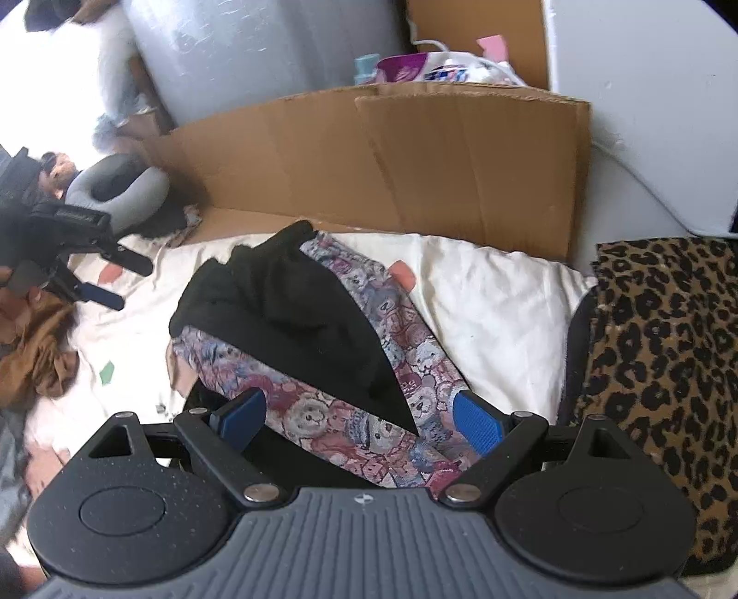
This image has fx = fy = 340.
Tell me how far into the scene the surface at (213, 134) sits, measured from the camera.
0.531 meters.

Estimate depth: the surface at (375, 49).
0.472 meters.

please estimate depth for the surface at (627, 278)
0.225 meters.

